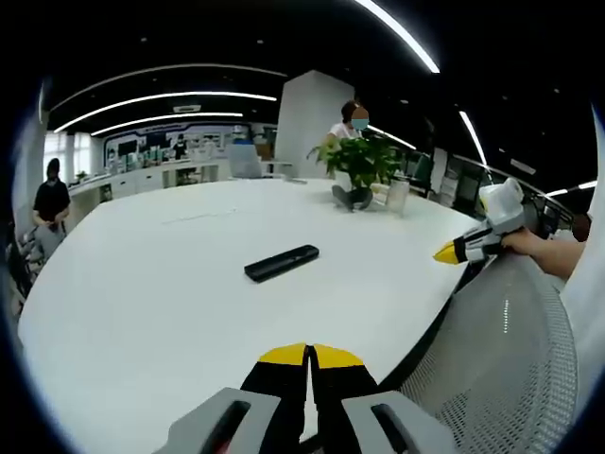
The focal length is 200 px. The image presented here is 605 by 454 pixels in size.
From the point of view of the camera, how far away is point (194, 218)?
499 mm

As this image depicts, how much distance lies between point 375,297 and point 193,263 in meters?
0.323

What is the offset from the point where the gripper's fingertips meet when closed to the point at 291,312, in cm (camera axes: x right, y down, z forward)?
(-2.5, 4.4, 13.1)

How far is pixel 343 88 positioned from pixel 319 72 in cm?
52.9

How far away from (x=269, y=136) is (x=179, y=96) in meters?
2.674

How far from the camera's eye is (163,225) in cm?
43.7

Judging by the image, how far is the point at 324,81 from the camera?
2.388 metres

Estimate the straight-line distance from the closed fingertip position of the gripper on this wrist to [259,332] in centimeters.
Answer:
12.5

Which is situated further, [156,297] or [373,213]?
[373,213]

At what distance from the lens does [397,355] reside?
7.93 inches

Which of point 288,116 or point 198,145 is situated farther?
point 198,145

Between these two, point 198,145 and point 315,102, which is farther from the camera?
point 198,145

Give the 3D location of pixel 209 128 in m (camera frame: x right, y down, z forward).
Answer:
(-2.580, -2.849, 3.921)

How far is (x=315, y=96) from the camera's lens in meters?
2.424

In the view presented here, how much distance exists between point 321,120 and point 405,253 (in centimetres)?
287.8

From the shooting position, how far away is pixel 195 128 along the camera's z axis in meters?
3.701

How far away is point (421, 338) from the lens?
22.7 cm

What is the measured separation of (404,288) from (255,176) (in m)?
1.884

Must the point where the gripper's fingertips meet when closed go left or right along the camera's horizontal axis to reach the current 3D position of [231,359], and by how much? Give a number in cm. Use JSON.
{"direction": "left", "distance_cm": 8.4}

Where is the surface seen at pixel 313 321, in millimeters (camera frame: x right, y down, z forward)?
(1, 102, 246)

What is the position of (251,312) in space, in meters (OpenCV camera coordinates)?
(-0.080, 0.093, 0.244)

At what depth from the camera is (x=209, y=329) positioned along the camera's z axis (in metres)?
0.204

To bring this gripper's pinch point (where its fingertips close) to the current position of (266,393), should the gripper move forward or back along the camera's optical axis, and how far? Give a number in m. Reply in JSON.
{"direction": "back", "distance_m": 0.065}

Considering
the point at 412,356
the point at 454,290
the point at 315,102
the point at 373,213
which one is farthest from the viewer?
the point at 315,102

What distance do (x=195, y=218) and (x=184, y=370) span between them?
46.2cm

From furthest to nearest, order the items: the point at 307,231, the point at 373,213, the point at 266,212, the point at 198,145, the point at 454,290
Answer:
the point at 198,145
the point at 373,213
the point at 266,212
the point at 307,231
the point at 454,290

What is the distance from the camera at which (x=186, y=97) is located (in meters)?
3.128
